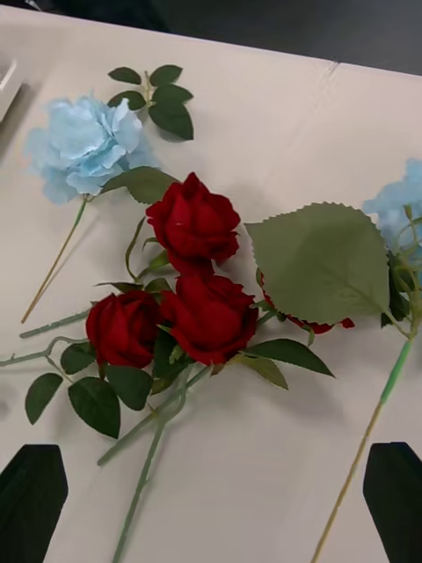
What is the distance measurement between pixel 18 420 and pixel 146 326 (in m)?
0.218

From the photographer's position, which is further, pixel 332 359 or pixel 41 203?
pixel 41 203

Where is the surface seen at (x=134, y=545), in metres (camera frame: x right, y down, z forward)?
(-0.067, 0.245, 0.318)

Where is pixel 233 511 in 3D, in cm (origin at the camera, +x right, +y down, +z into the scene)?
(2.3, 19.8, 29.6)

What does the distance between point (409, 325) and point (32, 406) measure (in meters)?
0.361

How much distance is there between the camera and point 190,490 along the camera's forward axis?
0.313 m

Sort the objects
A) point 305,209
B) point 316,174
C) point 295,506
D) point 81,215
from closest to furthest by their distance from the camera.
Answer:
point 305,209, point 295,506, point 316,174, point 81,215

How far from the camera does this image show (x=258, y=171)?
370 mm

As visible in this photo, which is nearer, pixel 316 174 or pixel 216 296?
pixel 216 296

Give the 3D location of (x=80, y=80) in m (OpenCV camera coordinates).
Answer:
(-0.192, -0.308, 0.521)

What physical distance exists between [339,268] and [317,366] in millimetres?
71

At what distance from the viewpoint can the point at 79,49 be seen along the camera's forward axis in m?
0.542

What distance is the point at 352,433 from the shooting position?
0.915ft

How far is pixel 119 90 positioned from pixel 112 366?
39.2 cm

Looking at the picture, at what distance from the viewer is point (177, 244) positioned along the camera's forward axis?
0.325 m

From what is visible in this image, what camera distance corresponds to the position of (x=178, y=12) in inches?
61.30

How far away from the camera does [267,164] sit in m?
0.369

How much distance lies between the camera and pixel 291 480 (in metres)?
0.286

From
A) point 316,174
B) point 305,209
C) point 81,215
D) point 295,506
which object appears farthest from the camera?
point 81,215

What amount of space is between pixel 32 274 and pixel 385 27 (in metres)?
1.403

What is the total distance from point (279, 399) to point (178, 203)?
0.197 m

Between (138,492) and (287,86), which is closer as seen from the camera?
(138,492)

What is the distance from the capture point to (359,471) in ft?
0.888
